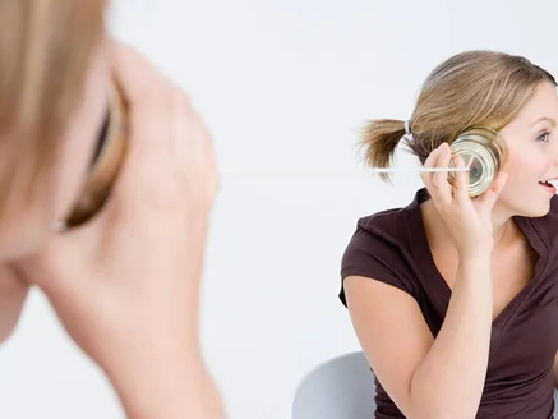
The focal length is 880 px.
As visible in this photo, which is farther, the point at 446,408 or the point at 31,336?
the point at 31,336

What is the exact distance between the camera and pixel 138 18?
2.04 metres

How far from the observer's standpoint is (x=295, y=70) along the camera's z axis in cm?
222

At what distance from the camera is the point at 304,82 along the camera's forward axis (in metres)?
2.22

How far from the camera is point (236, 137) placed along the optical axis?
7.28 feet

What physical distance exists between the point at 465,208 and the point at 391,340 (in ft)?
0.68

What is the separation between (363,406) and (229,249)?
89cm

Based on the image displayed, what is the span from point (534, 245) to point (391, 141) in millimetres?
277

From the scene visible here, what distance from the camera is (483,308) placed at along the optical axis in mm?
1138

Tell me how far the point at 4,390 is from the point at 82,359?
20 centimetres

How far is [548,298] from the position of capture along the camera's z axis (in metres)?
1.34

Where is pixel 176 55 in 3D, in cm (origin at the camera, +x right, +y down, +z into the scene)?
(-26, -39, 221)

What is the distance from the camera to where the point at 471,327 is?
3.70ft

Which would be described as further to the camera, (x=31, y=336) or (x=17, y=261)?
(x=31, y=336)

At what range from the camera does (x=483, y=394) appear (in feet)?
4.26

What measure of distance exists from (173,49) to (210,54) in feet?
0.31

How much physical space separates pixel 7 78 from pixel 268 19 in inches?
74.9

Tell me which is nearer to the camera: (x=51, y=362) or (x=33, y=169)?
(x=33, y=169)

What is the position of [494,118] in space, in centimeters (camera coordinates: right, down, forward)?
(32, -13, 129)

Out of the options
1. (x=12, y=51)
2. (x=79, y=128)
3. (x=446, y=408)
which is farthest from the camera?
(x=446, y=408)

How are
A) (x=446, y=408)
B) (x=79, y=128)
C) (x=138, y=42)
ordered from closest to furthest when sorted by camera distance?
(x=79, y=128)
(x=446, y=408)
(x=138, y=42)

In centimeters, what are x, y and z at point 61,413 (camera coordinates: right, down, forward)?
(-52, 49, 210)

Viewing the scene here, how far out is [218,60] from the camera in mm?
2215
